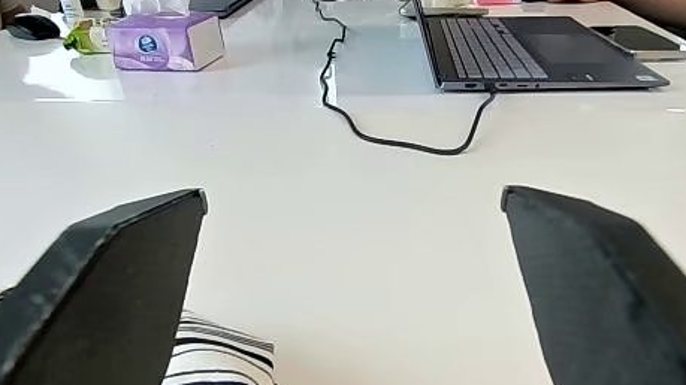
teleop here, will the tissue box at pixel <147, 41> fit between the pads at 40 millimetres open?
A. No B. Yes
A
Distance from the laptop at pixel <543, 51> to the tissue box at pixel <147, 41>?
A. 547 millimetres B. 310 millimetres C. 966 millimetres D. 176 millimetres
A
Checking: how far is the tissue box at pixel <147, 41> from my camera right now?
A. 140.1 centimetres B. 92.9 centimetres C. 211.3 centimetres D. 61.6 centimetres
D
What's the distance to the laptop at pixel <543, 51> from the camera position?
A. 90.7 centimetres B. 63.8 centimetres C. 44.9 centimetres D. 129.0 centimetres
B
